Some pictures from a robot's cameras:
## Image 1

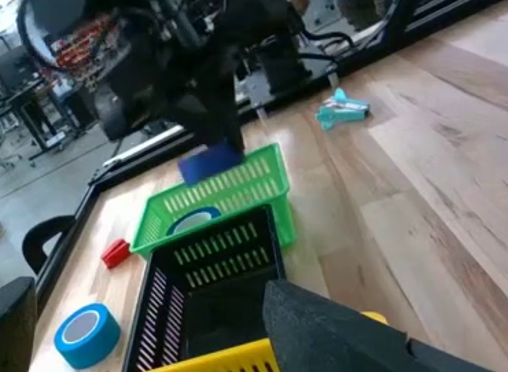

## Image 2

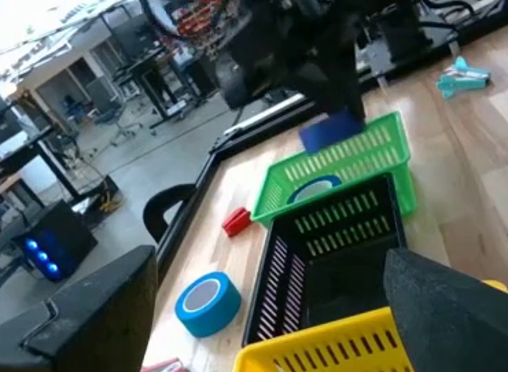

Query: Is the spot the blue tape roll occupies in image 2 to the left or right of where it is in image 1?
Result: Right
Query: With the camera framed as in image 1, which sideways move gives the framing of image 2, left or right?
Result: Left
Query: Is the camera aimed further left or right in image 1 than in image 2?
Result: Right
